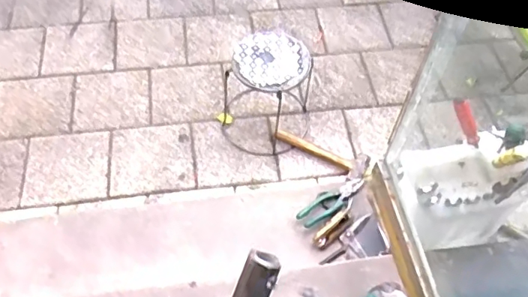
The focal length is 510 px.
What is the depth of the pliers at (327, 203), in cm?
125.1
